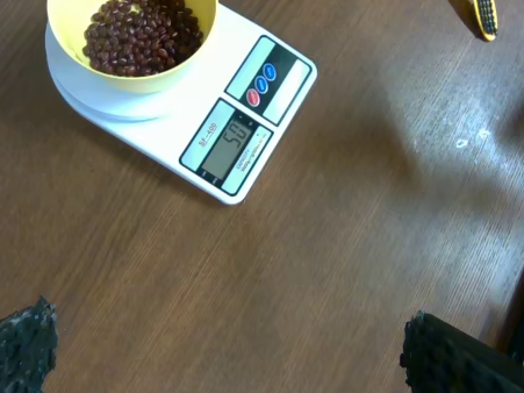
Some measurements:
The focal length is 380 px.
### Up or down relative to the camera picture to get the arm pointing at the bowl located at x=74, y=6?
Up.

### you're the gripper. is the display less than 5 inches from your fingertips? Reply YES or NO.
NO.

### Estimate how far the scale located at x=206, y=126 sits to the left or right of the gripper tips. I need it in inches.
Left: 1.0 inches.

